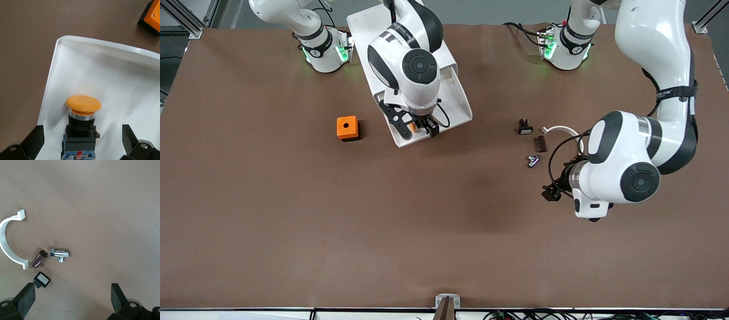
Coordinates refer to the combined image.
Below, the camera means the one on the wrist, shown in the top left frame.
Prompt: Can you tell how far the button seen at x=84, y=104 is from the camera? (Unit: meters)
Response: 0.141 meters.

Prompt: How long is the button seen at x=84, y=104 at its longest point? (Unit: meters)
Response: 0.038 meters.

